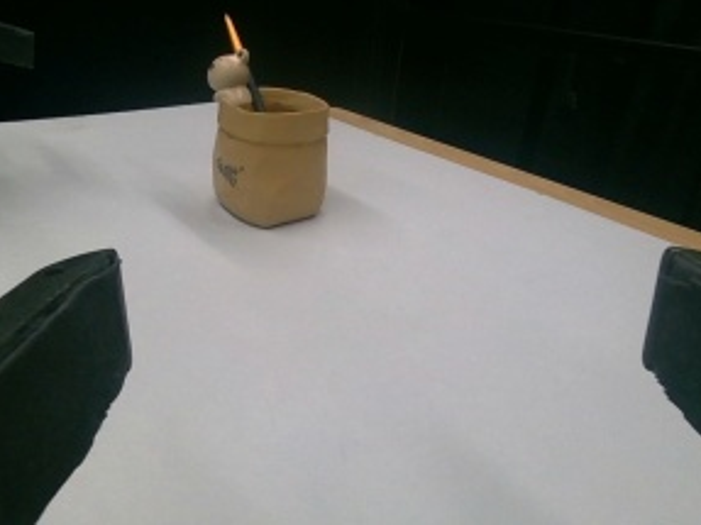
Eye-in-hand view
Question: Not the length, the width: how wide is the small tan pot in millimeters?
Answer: around 75 millimeters

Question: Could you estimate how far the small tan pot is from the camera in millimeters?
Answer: around 328 millimeters

